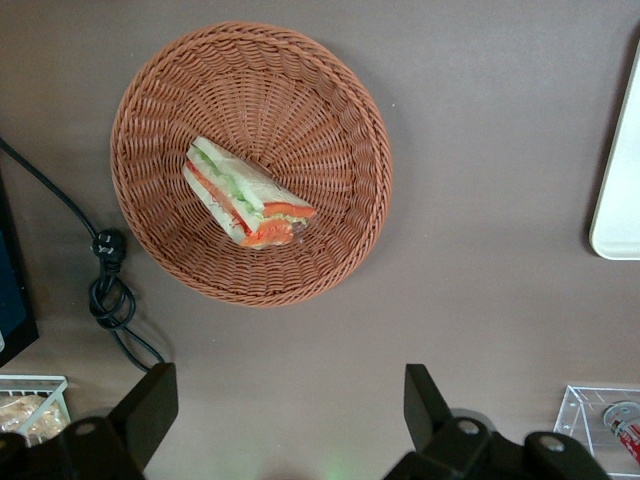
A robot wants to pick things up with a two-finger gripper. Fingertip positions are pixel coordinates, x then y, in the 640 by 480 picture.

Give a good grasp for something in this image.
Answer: [[230, 244], [263, 172]]

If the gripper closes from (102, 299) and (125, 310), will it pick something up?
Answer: No

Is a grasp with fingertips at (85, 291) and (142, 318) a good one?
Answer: Yes

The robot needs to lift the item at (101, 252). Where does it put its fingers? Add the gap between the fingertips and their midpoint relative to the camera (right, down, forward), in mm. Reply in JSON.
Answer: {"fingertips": [[87, 283], [139, 319]], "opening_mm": 81, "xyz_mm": [-280, 75, 516]}

